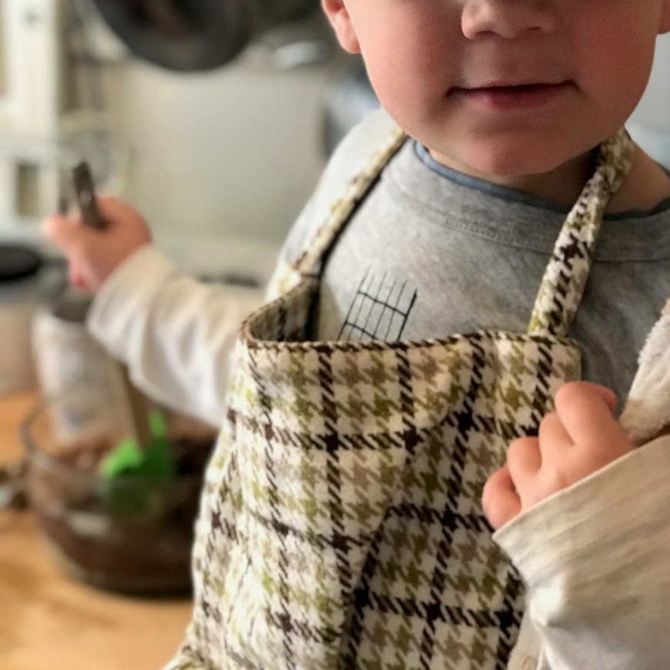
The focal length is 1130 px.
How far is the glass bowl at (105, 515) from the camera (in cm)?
91.5
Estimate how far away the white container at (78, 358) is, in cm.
103.7
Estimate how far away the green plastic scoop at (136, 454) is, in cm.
93.2
